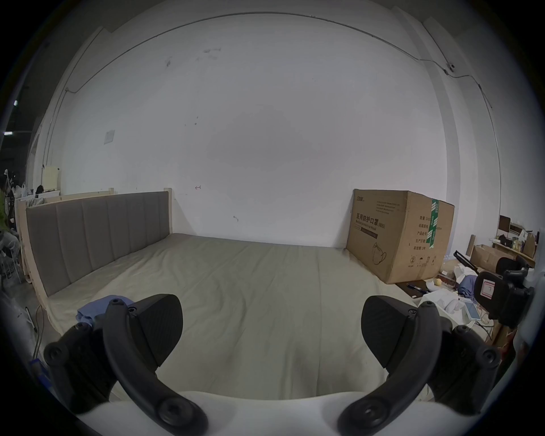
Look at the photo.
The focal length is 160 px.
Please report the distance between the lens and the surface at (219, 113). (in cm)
about 109.1 cm

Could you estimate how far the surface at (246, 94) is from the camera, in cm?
about 106.0 cm

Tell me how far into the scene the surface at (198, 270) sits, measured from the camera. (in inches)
about 27.5 in

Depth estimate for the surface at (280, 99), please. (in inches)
about 42.0 in

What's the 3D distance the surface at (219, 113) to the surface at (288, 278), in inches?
about 51.4 in

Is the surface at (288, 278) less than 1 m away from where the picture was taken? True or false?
true

